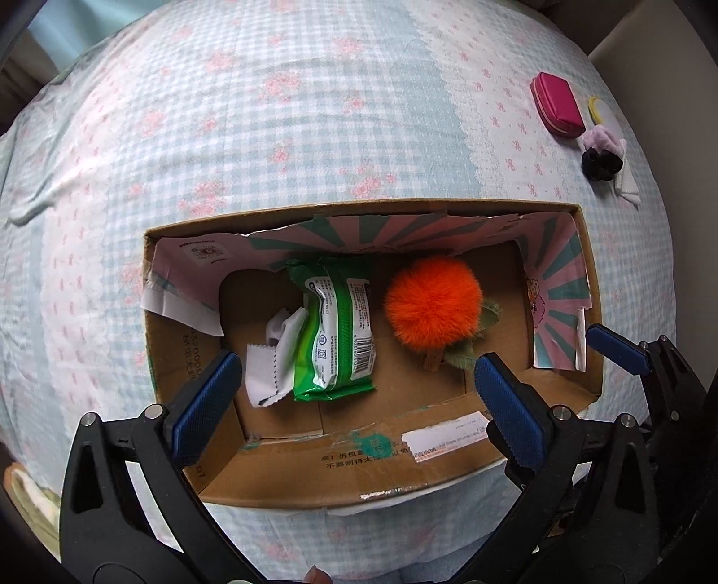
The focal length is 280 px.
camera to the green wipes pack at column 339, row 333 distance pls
188 mm.
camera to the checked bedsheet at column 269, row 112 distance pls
247 mm.
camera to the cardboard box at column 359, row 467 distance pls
151 mm.
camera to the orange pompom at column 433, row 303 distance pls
183 mm.
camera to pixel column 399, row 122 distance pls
262 mm.
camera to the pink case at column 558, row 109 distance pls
260 mm.
